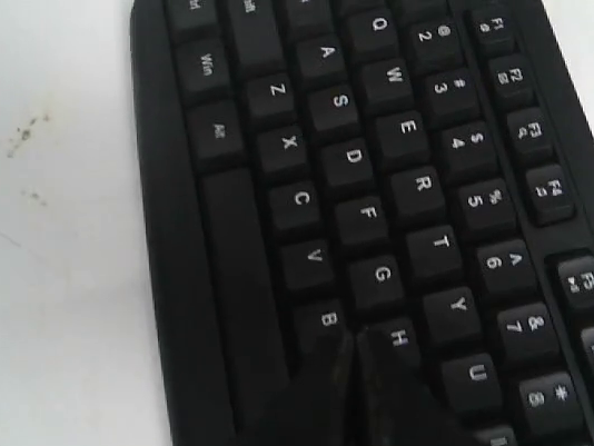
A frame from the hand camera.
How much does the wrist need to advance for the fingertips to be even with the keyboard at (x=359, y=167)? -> Something like 68 millimetres.
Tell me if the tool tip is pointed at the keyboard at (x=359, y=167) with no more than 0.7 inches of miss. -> No
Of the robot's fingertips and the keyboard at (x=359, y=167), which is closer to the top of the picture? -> The keyboard at (x=359, y=167) is closer to the top edge than the robot's fingertips.
